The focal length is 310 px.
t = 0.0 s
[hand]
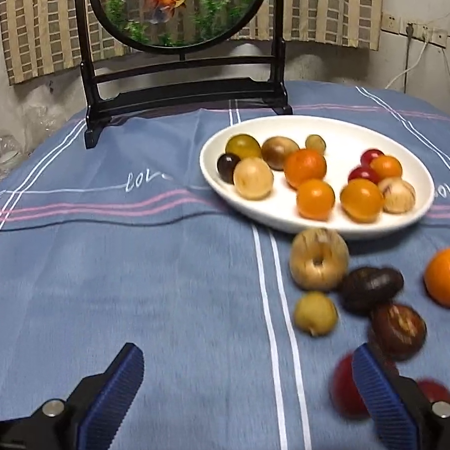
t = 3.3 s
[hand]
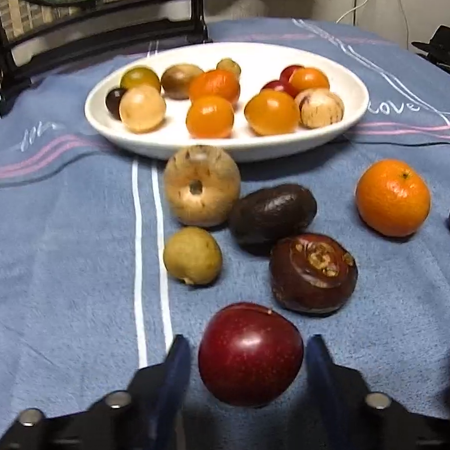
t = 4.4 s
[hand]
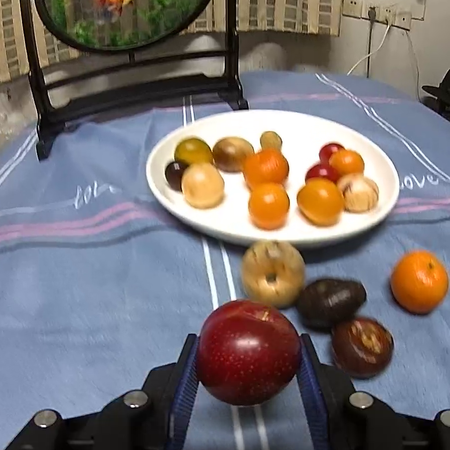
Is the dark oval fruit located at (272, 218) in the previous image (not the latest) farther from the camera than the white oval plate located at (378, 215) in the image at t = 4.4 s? No
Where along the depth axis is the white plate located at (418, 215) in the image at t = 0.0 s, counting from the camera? 237mm
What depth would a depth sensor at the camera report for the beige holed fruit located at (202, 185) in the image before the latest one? 159mm
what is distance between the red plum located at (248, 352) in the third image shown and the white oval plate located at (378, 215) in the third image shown 185mm
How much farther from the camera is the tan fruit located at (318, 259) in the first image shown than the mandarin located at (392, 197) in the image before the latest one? 62mm
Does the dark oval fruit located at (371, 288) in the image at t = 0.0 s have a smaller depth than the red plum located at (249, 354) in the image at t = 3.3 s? No
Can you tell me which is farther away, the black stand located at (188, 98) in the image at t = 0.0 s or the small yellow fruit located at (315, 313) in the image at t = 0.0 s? The black stand
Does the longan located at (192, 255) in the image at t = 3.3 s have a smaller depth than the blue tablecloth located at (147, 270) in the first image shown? Yes
